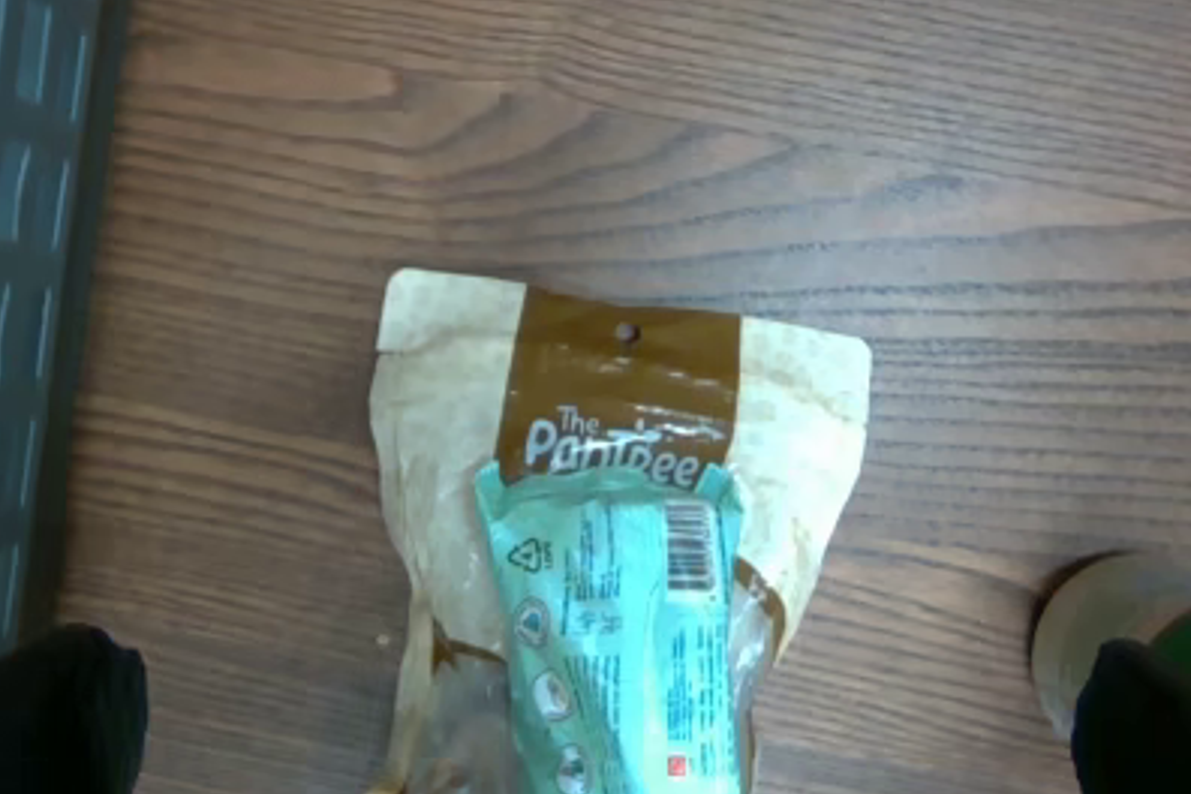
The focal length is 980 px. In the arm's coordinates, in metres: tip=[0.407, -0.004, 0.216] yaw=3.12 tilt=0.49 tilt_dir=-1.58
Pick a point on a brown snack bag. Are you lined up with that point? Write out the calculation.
Brown snack bag: pixel (539, 380)
Going straight down, the gripper lands at: (598, 483)
Gap right in the image ≈ -0.018 m
Gap up in the image ≈ 0.028 m
Image right, in the arm's axes = (cos(yaw), sin(yaw)) = (cos(3.12), sin(3.12)) = (-1.000, 0.022)
Image up, in the arm's axes = (-sin(yaw), cos(yaw)) = (-0.022, -1.000)
Move = gap right * image right + gap up * image up = -0.018 * (-1.000, 0.022) + 0.028 * (-0.022, -1.000) = (0.017, -0.028) m
Goal = tip + move = (0.407, -0.004) + (0.017, -0.028) = (0.424, -0.032) m
Length of the move = sqrt(0.017^2 + (-0.028)^2) = 0.033 m
Lined up (within 0.02 m)? 0.033 >= 0.02, so no
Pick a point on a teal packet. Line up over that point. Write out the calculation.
Teal packet: pixel (612, 545)
Going straight down, the gripper lands at: (598, 483)
Gap right in the image ≈ 0.004 m
Gap up in the image ≈ -0.016 m
Image right, in the arm's axes = (cos(yaw), sin(yaw)) = (cos(3.12), sin(3.12)) = (-1.000, 0.022)
Image up, in the arm's axes = (-sin(yaw), cos(yaw)) = (-0.022, -1.000)
Move = gap right * image right + gap up * image up = 0.004 * (-1.000, 0.022) + (-0.016) * (-0.022, -1.000) = (-0.004, 0.016) m
Goal = tip + move = (0.407, -0.004) + (-0.004, 0.016) = (0.403, 0.012) m
Length of the move = sqrt((-0.004)^2 + 0.016^2) = 0.016 m
Lined up to begin with (within 0.02 m)? 0.016 < 0.02, so yes
